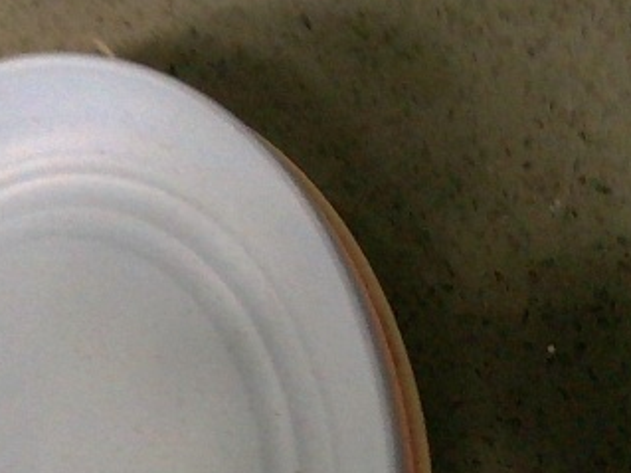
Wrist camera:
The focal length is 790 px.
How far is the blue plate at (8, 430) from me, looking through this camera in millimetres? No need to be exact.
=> 198 millimeters
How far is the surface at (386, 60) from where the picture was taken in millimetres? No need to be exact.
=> 205 millimeters
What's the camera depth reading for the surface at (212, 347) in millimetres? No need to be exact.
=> 180 millimeters
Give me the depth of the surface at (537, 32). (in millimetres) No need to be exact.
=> 190 millimeters
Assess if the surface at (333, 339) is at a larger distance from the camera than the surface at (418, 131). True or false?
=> false
